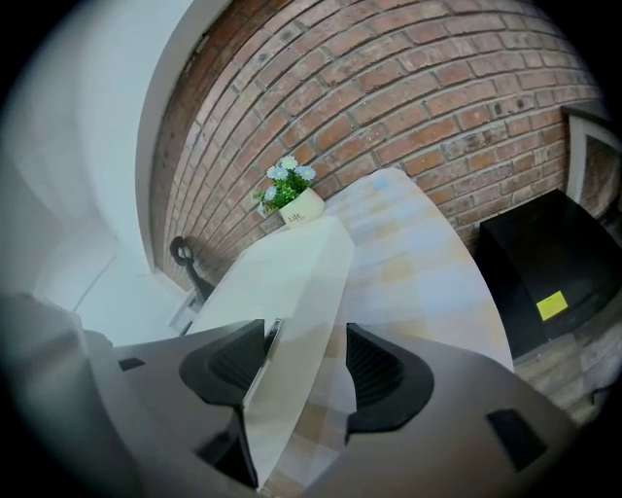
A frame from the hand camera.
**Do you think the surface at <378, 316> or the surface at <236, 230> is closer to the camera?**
The surface at <378, 316>.

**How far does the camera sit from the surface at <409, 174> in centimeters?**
32.8 centimeters.

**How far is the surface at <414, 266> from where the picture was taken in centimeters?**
12.8 centimeters.

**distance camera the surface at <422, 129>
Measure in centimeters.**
24.5 centimeters.

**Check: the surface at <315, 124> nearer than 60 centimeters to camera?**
Yes.

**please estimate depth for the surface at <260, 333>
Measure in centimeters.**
8.4 centimeters.

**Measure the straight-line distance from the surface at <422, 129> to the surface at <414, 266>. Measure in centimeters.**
37.0 centimeters.

